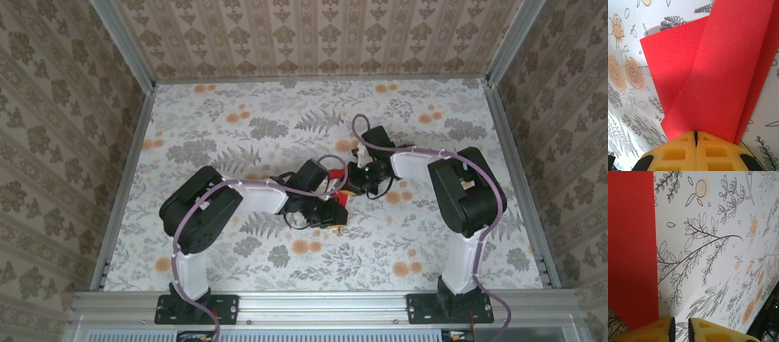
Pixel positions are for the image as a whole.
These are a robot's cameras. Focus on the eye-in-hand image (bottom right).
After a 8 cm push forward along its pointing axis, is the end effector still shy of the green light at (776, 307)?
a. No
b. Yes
b

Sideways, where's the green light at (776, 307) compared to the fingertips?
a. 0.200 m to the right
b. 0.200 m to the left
a

